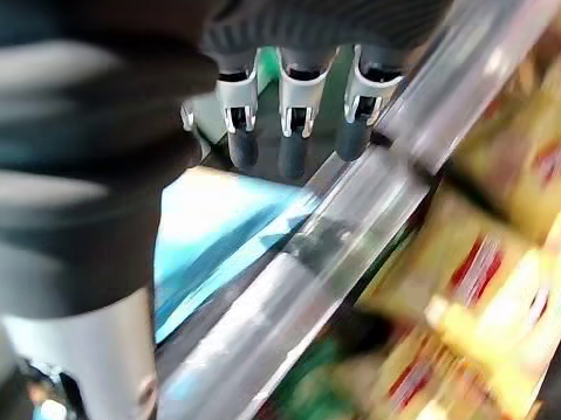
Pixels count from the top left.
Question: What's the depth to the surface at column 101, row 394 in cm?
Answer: 6.5 centimetres

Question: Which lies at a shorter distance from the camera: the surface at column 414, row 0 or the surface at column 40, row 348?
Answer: the surface at column 40, row 348

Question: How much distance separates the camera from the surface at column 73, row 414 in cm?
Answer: 6.5 centimetres

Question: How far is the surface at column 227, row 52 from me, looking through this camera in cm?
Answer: 8.1 centimetres

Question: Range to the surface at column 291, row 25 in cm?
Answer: 7.8 centimetres

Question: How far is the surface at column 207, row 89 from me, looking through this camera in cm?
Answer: 6.3 centimetres

